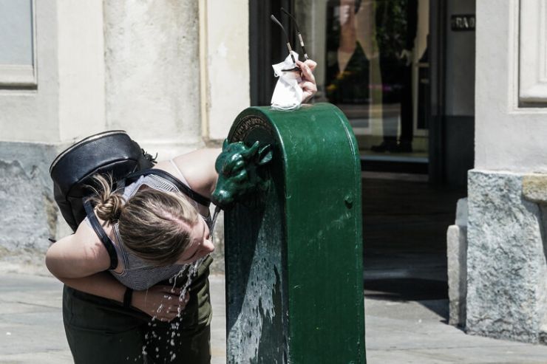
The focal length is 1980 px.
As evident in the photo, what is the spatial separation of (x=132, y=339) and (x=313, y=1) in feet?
83.0

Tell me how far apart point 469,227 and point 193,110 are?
150 inches

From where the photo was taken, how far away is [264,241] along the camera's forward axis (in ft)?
19.7

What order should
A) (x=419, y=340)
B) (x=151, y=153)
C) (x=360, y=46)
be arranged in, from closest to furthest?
(x=419, y=340), (x=151, y=153), (x=360, y=46)

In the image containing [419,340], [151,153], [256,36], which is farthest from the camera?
[256,36]

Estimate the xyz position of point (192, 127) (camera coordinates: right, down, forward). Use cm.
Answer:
(-58, -39, 1431)

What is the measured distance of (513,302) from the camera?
35.1 feet

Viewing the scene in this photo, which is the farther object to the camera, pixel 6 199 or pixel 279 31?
pixel 279 31

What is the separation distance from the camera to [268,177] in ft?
19.1

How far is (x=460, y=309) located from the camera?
11405mm

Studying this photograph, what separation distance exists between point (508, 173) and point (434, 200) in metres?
11.8

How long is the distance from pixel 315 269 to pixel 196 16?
28.0 ft

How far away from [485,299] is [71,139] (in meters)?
4.29

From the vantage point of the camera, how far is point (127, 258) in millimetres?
6060

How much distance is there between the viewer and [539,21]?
1061 centimetres

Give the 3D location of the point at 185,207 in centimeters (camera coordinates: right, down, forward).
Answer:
(-25, 8, 575)

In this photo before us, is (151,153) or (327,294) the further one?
(151,153)

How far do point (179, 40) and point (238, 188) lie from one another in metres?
8.46

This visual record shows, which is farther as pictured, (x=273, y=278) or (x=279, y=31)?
(x=279, y=31)

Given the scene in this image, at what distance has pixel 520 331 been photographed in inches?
422

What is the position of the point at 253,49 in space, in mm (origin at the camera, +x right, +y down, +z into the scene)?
(-264, -1727, 25741)

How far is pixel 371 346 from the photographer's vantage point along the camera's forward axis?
10.6m

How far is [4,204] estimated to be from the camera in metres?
14.6
